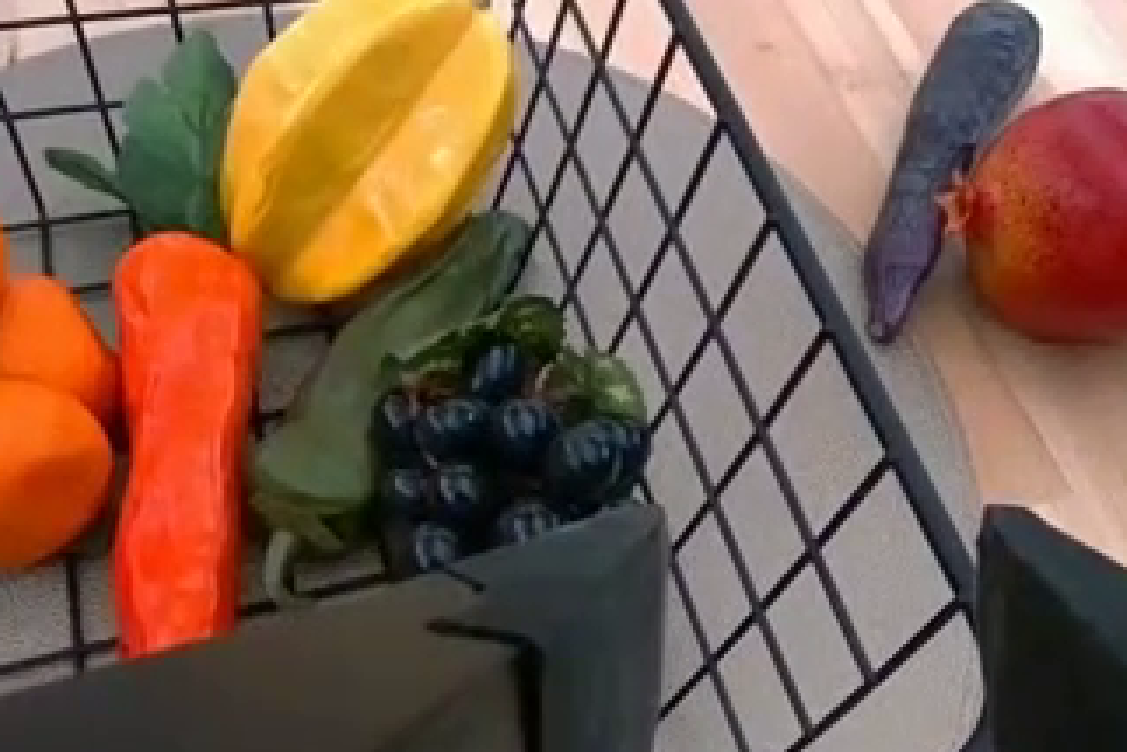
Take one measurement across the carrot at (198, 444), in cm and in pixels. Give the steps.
True size ≈ 2.7 cm
Endpoints: (127, 444), (246, 444)
Size in pixels = 246 − 127 = 119 px
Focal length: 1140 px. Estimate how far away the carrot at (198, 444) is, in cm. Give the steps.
Depth = focal length × true size ÷ size in pixels = 1140 × 2.7 ÷ 119 = 25.9 cm
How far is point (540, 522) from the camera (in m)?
0.265
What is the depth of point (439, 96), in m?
0.302
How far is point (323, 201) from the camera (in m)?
0.298
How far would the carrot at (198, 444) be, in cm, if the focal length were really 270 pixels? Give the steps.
Depth = focal length × true size ÷ size in pixels = 270 × 2.7 ÷ 119 = 6.1 cm
